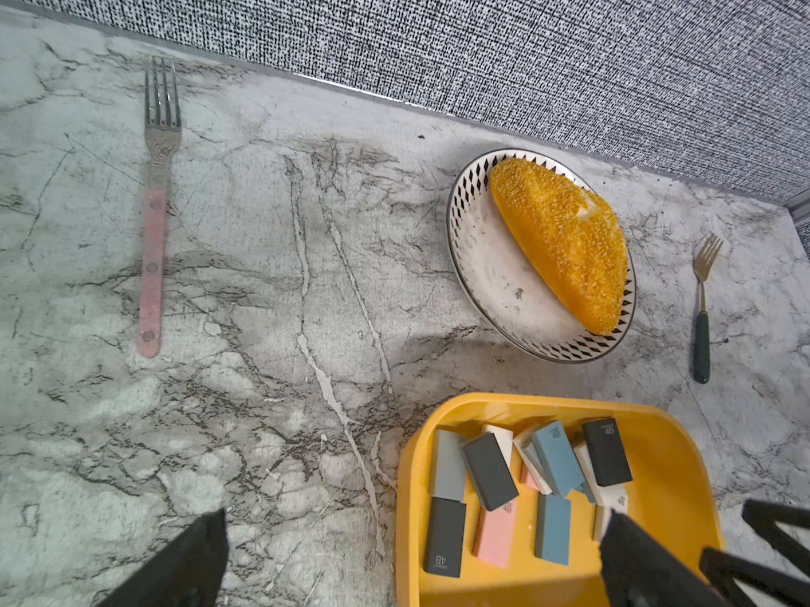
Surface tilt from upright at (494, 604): 88°
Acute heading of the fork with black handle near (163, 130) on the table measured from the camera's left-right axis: 80°
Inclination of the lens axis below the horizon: 61°
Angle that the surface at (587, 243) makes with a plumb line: 69°
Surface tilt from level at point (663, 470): 82°
